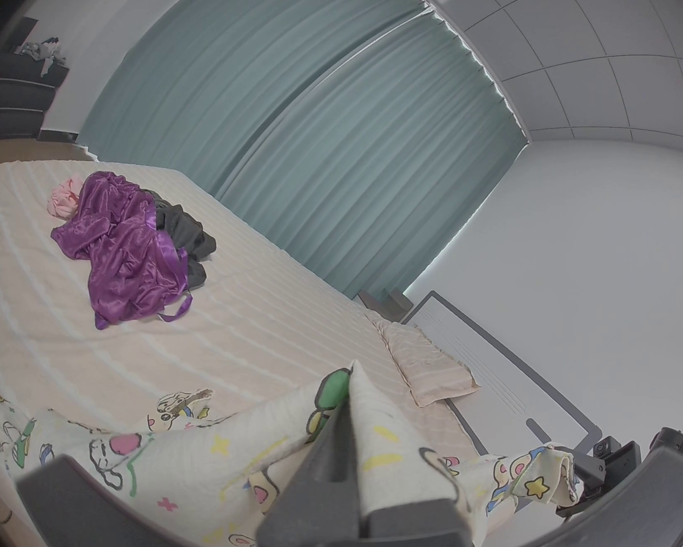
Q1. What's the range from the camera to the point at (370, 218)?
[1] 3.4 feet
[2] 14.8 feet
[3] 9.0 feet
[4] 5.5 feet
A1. 4

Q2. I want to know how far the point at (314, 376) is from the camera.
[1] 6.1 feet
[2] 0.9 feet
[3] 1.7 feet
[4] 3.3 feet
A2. 3

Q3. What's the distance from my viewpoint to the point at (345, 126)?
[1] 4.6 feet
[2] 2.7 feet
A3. 1

